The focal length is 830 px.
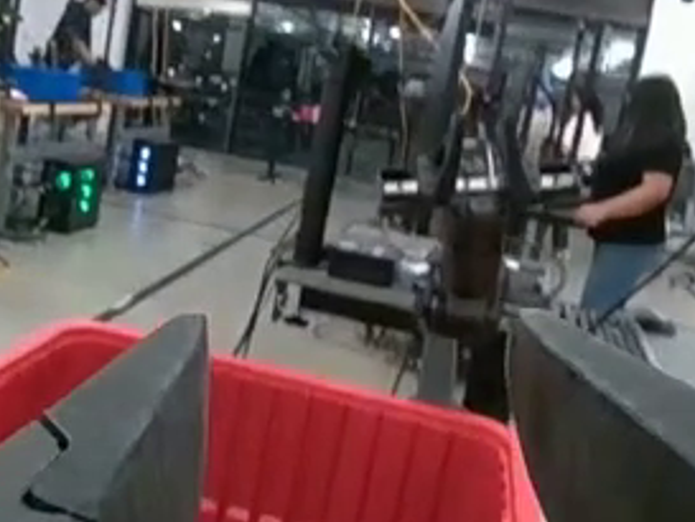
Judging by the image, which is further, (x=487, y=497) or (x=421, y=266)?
(x=421, y=266)

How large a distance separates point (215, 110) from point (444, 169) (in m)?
5.925

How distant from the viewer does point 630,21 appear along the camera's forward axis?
5774 millimetres

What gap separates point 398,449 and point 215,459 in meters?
0.167

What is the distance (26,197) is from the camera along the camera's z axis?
17.445ft

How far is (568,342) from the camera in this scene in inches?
3.82

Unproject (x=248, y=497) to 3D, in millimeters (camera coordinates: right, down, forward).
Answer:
(-93, 215, 768)

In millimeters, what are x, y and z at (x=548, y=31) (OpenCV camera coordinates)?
(1403, -1616, 5808)

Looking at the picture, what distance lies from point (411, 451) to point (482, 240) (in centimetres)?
20.4

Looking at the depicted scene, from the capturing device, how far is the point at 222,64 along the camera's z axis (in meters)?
6.385

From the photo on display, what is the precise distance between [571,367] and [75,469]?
52 millimetres

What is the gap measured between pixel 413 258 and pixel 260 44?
521.1 cm

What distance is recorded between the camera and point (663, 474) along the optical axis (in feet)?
0.245

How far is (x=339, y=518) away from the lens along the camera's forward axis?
0.764 m

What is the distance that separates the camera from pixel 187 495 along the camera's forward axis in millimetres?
90

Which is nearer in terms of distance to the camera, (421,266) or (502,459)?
(502,459)

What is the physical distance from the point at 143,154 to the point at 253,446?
20.126 ft

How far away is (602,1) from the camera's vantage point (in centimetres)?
576.3

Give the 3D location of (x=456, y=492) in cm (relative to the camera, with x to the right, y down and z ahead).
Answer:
(9.3, 20.0, 74.7)

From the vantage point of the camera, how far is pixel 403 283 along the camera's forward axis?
1441 millimetres
